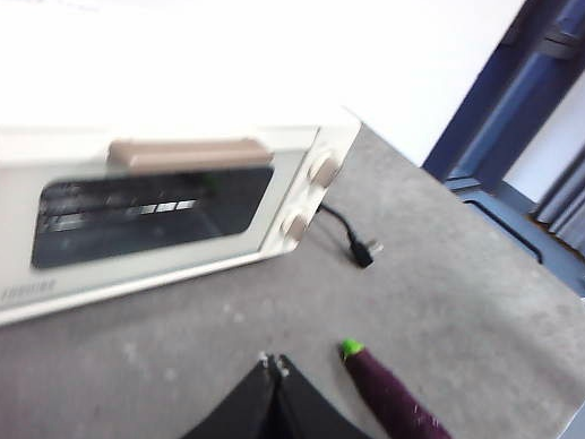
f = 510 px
Measured along the approach axis, the fingertips are short of the beige bar handle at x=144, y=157 by 24.8cm.
For alignment with the beige bar handle, the direction of travel is left.
Viewed through the wrist-mounted camera, the beige bar handle is displaced vertically from the gripper's boresight by 2.0cm up.
